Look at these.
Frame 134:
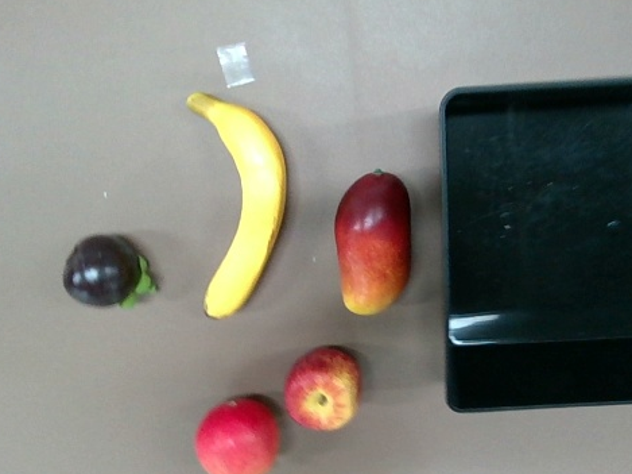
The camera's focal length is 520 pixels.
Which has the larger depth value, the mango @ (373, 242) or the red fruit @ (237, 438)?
The red fruit
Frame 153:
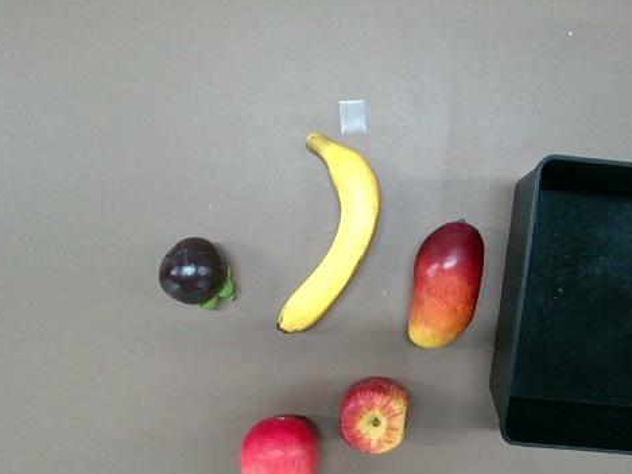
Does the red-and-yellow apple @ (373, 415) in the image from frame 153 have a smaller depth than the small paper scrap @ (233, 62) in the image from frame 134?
Nope
